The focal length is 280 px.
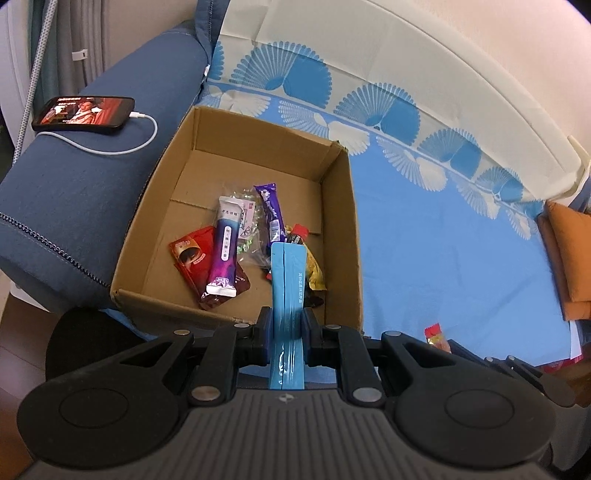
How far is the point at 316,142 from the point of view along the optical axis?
1.492 feet

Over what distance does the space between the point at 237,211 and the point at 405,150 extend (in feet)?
1.99

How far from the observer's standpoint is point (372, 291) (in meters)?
0.48

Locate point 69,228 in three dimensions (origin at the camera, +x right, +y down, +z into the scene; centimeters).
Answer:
(-24.1, -2.1, 23.3)

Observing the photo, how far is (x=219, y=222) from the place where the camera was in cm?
39.1

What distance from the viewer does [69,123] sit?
0.25 meters

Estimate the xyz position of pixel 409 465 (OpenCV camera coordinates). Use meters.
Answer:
(0.022, 0.040, 0.035)

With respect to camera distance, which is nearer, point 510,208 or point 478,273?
point 478,273

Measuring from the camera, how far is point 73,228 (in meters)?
0.24

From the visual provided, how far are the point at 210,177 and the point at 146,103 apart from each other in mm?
175

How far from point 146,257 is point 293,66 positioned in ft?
1.91

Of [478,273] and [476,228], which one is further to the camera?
[476,228]

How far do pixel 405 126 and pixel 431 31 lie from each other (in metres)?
0.31

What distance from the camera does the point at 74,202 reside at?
0.794 ft

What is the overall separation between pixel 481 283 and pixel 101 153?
82.9cm

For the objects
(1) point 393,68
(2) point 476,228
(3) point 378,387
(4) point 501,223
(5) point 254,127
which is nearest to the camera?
(3) point 378,387

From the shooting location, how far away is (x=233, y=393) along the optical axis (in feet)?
0.20

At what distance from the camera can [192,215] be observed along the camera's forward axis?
0.41m

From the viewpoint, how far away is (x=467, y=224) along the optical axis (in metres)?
0.69

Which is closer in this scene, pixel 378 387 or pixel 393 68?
pixel 378 387

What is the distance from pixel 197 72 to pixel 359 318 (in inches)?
23.50

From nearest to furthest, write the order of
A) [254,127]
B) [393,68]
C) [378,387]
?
[378,387] < [254,127] < [393,68]

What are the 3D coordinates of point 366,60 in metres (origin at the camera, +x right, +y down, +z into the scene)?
(0.205, -0.487, 0.574)
